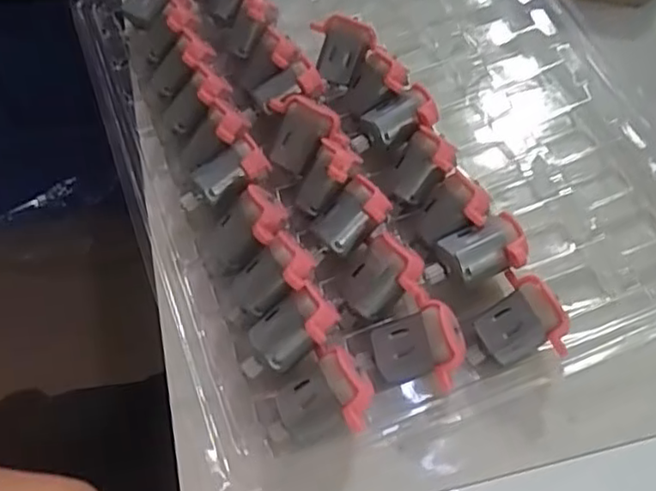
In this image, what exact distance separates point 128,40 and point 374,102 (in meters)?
0.124

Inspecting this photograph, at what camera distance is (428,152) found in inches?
9.66

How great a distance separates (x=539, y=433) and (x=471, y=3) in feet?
0.663

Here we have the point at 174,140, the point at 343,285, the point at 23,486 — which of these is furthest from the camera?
the point at 174,140

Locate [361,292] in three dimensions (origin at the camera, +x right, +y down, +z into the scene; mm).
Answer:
(12, 16, 228)

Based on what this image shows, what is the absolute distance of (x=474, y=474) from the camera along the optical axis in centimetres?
21.1

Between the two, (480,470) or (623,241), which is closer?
(480,470)

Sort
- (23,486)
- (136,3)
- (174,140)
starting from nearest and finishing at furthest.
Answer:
(23,486) < (174,140) < (136,3)

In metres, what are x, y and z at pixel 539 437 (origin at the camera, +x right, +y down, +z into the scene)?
(0.069, 0.062, 0.217)

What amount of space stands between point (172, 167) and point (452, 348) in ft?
0.443

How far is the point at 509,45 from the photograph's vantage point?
0.303m

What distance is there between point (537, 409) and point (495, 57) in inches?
6.35

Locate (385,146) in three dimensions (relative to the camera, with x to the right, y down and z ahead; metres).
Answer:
(0.023, -0.039, 0.263)

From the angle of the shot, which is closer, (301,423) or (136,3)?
(301,423)

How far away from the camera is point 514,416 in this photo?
21.7 cm

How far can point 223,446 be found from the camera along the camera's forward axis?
0.212 m

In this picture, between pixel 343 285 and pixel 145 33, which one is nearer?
pixel 343 285

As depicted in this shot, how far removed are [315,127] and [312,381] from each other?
9.8 cm

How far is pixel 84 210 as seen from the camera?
1126 mm

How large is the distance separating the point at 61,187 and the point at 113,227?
0.135 metres

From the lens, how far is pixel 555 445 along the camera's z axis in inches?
8.52

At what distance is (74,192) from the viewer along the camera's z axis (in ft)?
3.504

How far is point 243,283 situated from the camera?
23.2cm
